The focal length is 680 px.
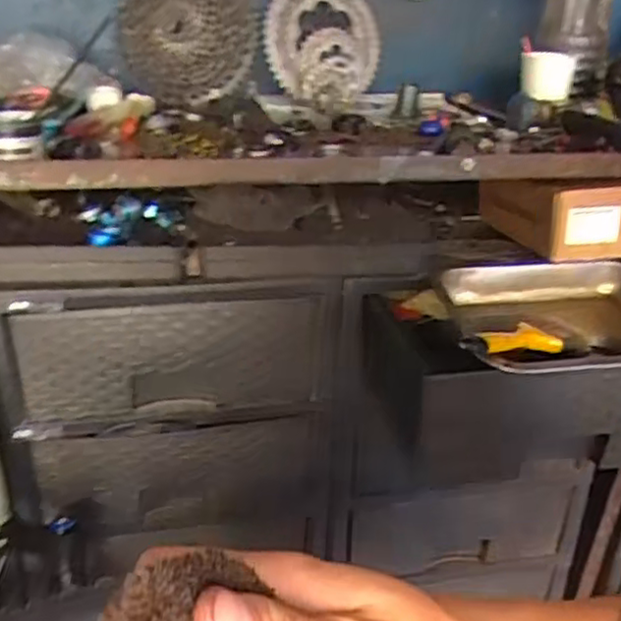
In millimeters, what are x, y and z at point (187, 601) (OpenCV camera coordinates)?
(-35, 83, 195)

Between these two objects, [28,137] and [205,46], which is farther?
[205,46]

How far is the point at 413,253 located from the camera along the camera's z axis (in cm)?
70.2

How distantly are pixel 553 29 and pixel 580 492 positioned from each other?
0.677 metres

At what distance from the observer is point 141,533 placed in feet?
2.678

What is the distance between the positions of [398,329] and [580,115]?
1.140 ft

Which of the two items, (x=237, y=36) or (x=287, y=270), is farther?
(x=237, y=36)

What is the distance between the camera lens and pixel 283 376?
778mm

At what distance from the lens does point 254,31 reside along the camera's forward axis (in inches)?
33.78

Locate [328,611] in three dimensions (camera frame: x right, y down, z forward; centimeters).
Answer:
(0.6, 10.0, 22.7)

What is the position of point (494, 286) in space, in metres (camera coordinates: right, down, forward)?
(0.208, -0.027, 0.764)

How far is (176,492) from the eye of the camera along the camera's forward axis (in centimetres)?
79.5

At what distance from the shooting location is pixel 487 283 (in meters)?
0.763

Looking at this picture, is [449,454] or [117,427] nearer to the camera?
[449,454]

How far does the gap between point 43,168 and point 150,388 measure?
268 millimetres

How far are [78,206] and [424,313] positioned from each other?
44.0 centimetres

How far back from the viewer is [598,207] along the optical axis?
2.452ft

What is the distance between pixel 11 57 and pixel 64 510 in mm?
532

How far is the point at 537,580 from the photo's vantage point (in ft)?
3.287

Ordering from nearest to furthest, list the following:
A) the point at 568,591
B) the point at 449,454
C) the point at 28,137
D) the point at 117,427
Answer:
the point at 28,137, the point at 449,454, the point at 117,427, the point at 568,591

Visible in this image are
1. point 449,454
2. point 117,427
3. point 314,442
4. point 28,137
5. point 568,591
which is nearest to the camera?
point 28,137

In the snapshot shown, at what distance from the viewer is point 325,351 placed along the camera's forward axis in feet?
2.556

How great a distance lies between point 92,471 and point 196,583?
0.603 m
